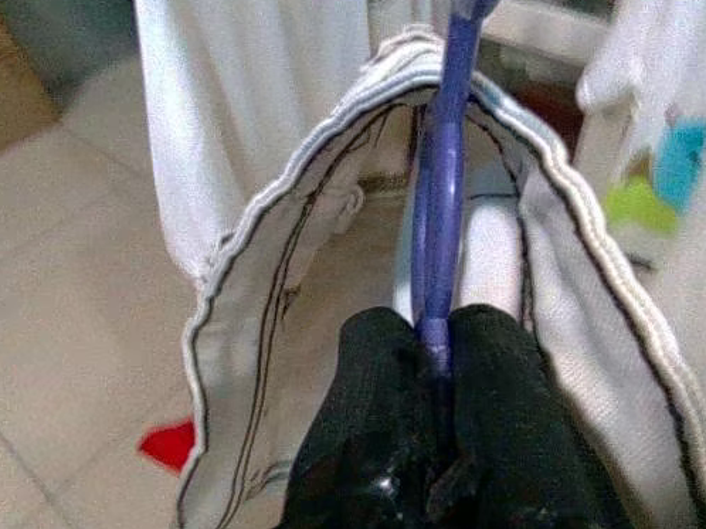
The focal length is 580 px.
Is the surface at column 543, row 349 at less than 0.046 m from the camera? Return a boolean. false
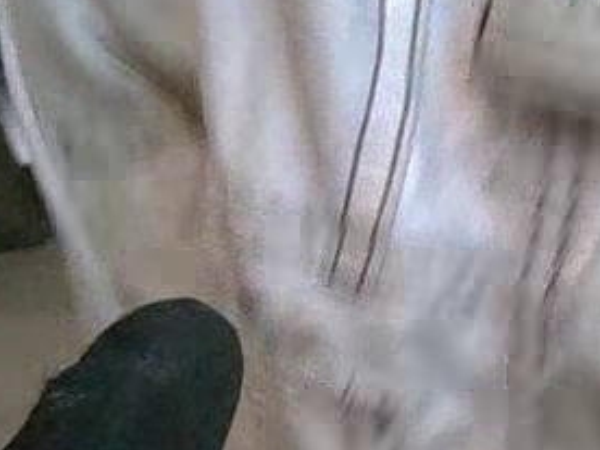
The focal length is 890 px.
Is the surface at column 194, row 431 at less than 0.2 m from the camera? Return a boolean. true
